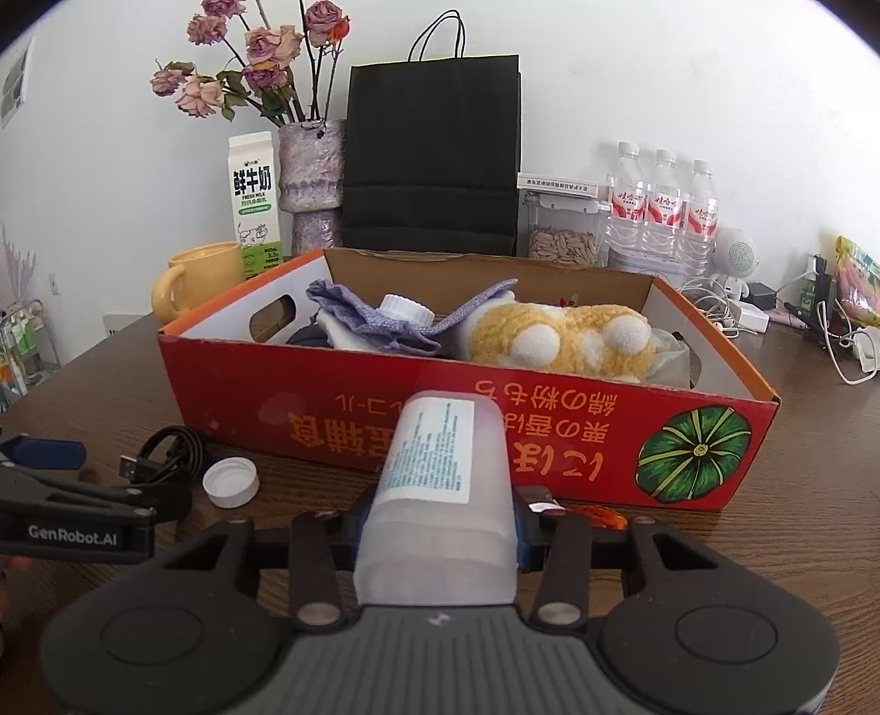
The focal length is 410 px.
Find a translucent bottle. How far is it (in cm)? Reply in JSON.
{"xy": [438, 539], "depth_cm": 8.5}
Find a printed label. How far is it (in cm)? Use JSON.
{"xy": [432, 445], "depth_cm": 11.5}
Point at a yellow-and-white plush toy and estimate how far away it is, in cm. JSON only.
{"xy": [594, 341], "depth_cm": 19.0}
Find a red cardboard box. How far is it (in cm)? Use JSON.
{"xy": [597, 440], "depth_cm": 16.9}
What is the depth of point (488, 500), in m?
0.10
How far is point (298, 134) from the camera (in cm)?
49.2
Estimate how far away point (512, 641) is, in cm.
5.0
